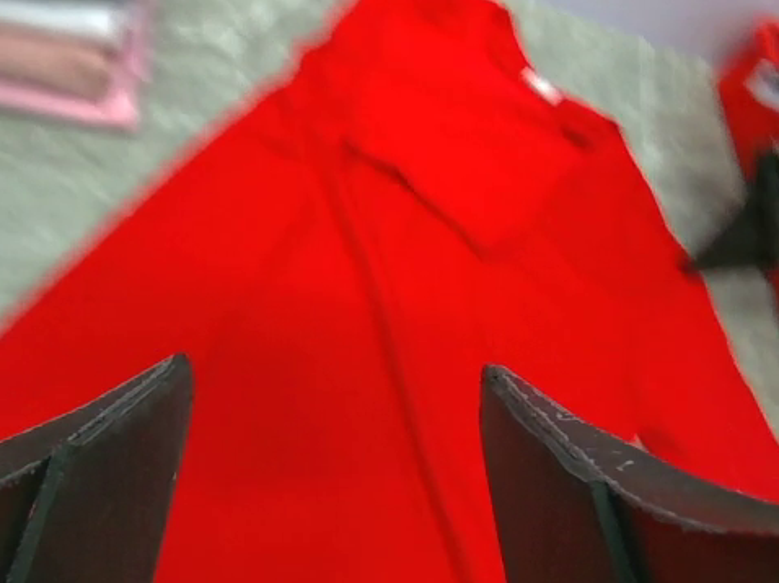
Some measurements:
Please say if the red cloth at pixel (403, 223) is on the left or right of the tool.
right
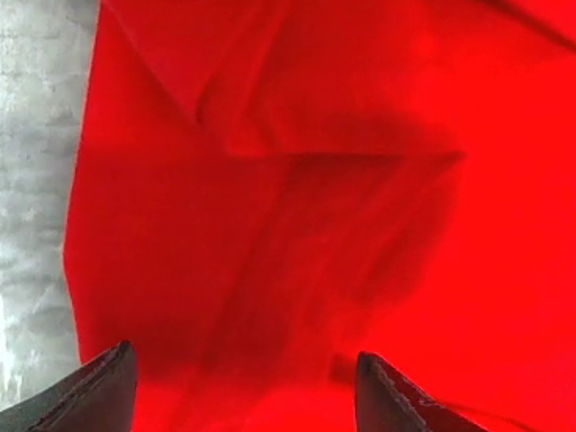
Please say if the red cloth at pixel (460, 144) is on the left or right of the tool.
right
